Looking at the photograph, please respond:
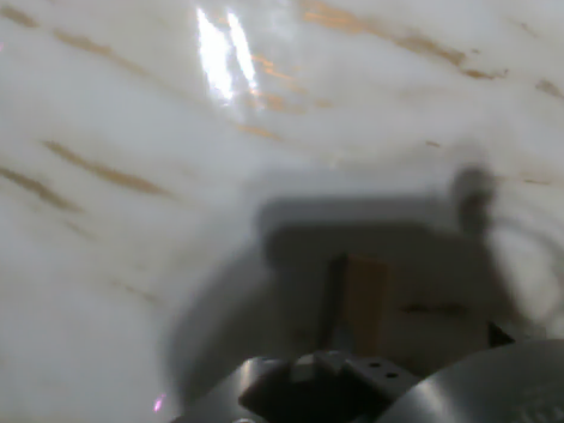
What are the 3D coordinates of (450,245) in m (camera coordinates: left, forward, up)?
(-0.105, 0.331, -0.021)

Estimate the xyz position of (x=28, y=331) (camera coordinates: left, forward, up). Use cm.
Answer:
(14.5, 32.7, -6.9)

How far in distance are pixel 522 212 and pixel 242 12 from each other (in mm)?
207

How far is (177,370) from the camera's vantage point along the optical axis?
33.4 cm

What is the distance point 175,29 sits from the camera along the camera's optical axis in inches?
12.13

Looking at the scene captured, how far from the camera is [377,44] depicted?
1.027ft

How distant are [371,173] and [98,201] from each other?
0.159 m

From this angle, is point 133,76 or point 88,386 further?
point 88,386

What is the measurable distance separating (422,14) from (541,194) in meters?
0.133

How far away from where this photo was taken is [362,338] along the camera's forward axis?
0.327m

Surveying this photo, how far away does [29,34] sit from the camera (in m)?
0.305

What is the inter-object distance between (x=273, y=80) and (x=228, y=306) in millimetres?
136

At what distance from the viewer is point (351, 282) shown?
321mm

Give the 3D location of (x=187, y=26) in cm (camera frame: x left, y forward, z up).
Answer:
(5.2, 30.8, 10.3)

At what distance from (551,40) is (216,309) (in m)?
0.259

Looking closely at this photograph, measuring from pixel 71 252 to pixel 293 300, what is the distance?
0.431 feet

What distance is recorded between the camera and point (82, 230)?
321mm

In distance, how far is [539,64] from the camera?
317 millimetres

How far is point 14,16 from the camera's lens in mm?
304
